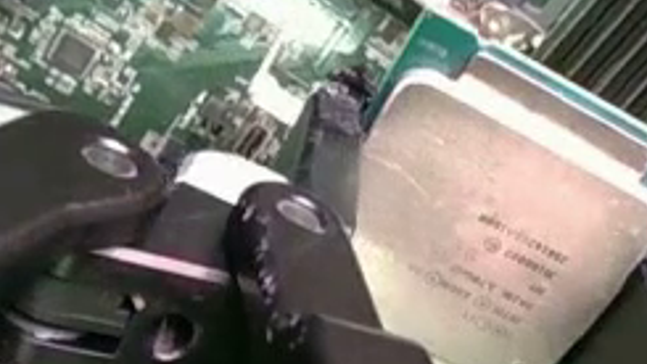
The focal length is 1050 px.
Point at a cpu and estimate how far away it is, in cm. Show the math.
Location: (508, 230)
Endpoints: (360, 148), (613, 295)
Size in pixels = sqrt((613 - 360)**2 + (295 - 148)**2) = 293 px
Physical size ~ 4.3 cm
Depth = focal length * physical size / size in pixels = 1050 * 4.3 / 293 = 15.4 cm
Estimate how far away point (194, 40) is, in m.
0.316
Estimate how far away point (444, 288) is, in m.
0.153
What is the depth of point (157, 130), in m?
0.333
